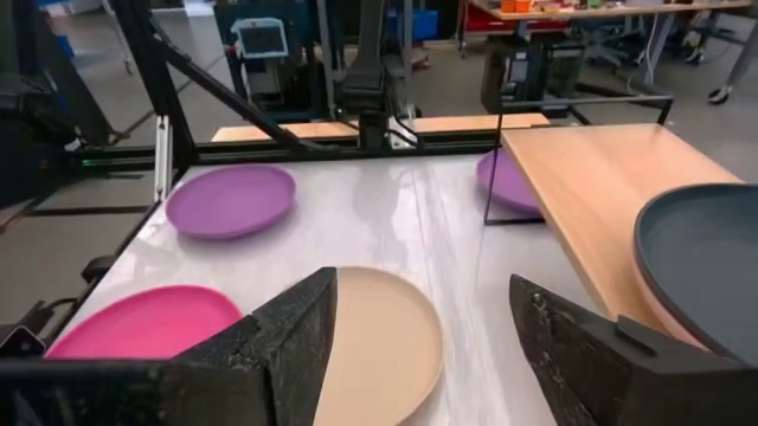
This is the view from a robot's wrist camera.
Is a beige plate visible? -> yes
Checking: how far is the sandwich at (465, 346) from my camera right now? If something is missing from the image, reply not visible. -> not visible
